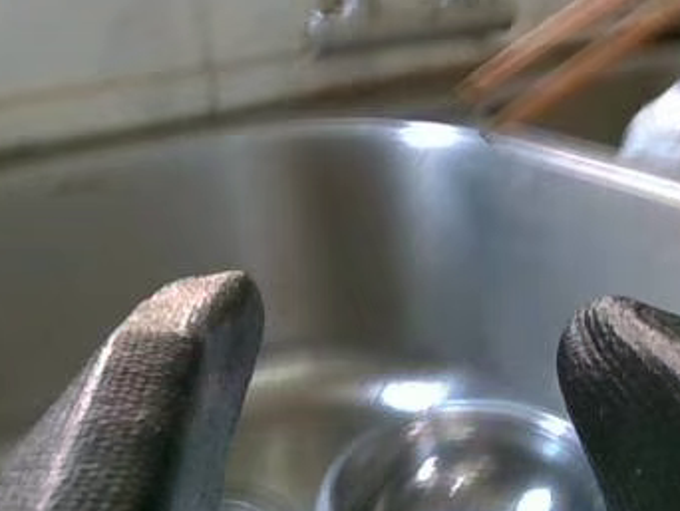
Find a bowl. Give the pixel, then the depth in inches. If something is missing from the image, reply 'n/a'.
(466, 510), 18.2 in
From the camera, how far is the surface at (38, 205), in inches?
~20.1 in
